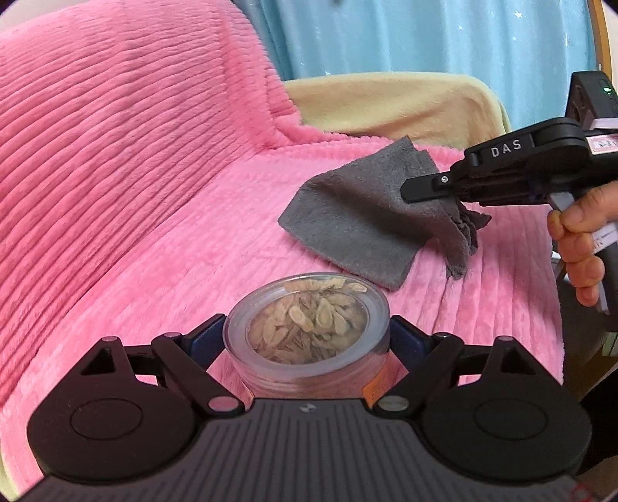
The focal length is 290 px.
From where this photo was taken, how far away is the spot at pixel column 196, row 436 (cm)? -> 4.9 centimeters
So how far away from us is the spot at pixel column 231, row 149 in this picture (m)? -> 0.614 meters
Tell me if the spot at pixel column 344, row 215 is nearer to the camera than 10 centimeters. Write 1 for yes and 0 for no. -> 0
